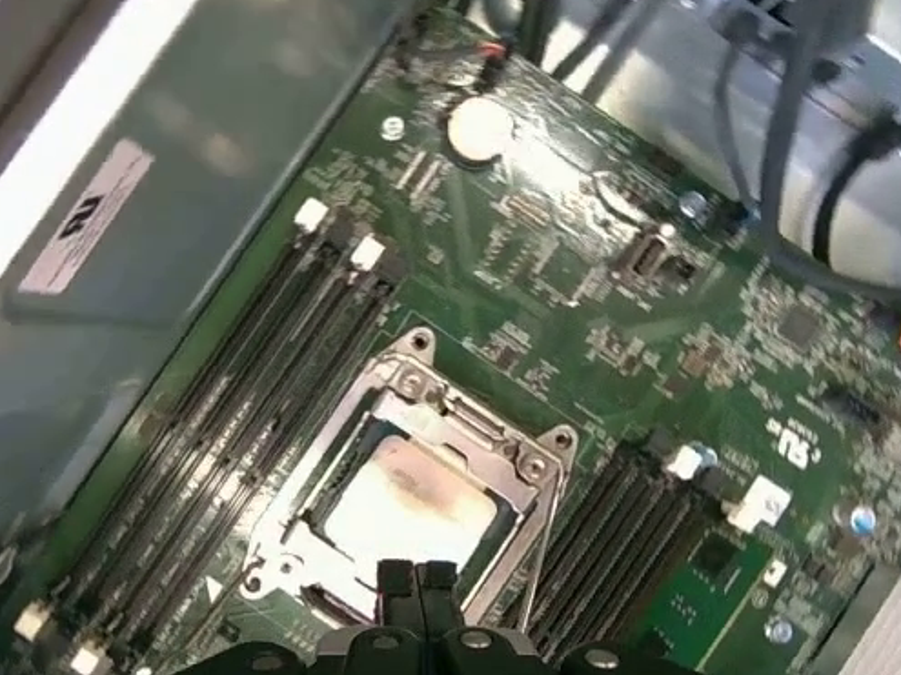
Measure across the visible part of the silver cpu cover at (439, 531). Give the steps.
Actual span ≈ 7.7 cm
Edge pixels: (311, 444), (511, 581)
Span in the image = √((511 - 311)² + (581 - 444)²) = 242 px
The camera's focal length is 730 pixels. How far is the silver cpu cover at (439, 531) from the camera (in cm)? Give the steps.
Depth = focal length × actual span / span in the image = 730 × 7.7 / 242 = 23.2 cm
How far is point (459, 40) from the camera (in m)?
0.235
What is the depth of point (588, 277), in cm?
23.4
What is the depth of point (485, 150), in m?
0.228
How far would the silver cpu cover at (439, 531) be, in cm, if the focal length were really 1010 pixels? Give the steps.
Depth = focal length × actual span / span in the image = 1010 × 7.7 / 242 = 32.1 cm
